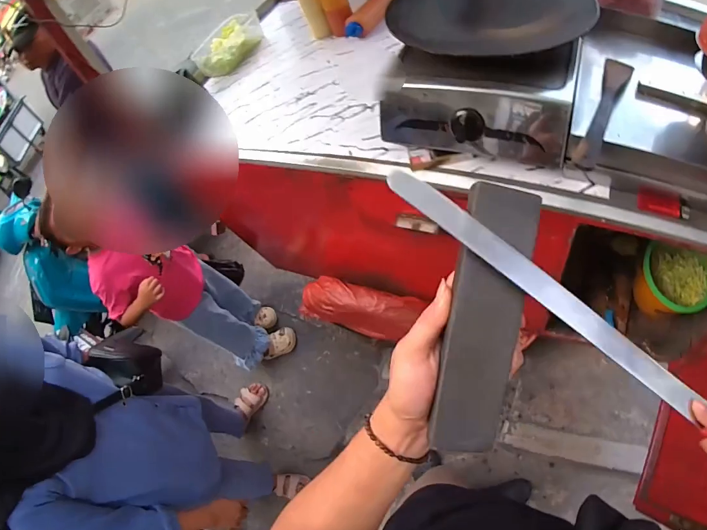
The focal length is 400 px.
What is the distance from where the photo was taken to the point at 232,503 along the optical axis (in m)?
0.821

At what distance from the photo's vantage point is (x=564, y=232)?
1.794 ft

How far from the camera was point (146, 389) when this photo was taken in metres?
0.821

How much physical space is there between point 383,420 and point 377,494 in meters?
0.076

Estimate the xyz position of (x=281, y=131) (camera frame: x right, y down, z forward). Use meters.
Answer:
(-0.152, -0.256, 0.740)

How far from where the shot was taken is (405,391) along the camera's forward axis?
0.284 metres

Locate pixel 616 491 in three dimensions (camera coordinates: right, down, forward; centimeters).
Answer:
(96.0, 90.0, 110.1)

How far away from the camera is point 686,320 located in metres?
0.860

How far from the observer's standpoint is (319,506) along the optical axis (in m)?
0.321

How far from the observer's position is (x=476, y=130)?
1.607 ft

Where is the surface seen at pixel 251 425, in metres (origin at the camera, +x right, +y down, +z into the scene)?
(-0.489, 0.684, 1.626)

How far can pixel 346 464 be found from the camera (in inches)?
12.88

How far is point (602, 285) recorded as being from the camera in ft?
3.339

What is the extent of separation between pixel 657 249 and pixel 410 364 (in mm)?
952

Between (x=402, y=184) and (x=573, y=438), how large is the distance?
1228 millimetres
